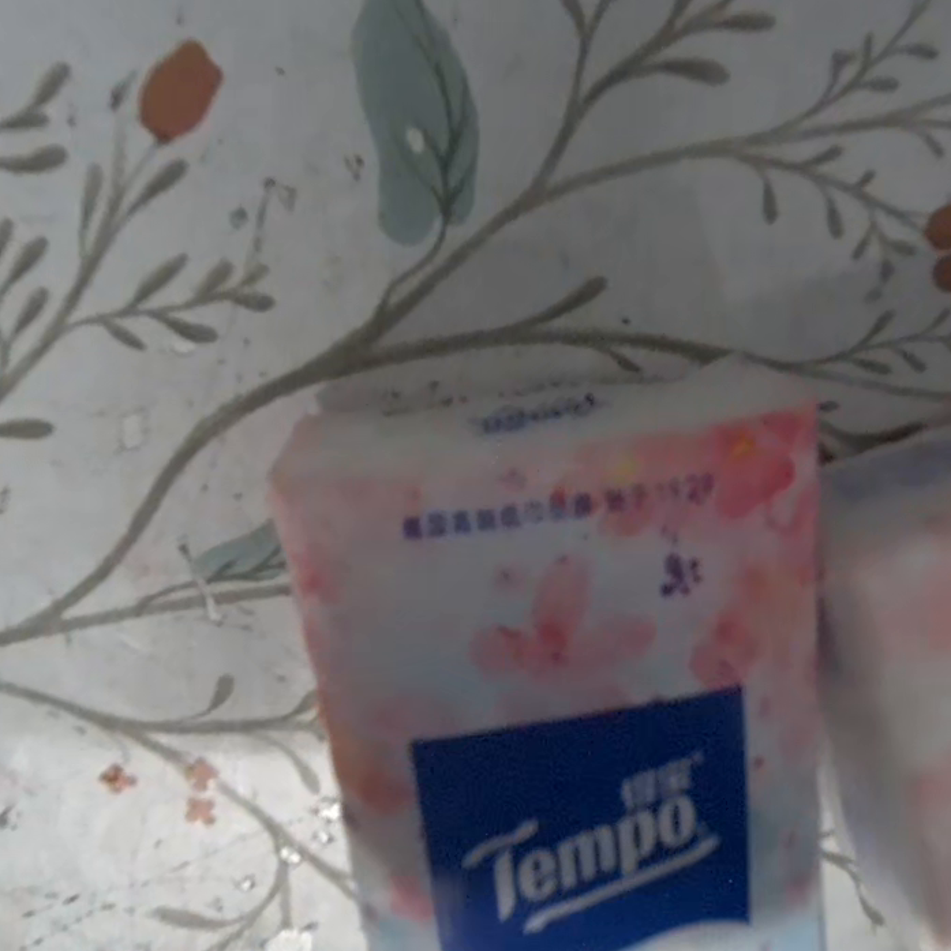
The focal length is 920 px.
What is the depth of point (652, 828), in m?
0.099
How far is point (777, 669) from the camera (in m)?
0.097
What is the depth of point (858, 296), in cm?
11.7
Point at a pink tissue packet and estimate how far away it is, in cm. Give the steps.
Pixel: (546, 553)
Edge pixels: (339, 779), (818, 721)
Apparent size = √((818 - 339)² + (779 - 721)²) = 482 px
Real size ≈ 5.1 cm
Distance from the camera = focal length · real size / apparent size = 920 · 5.1 / 482 = 9.7 cm
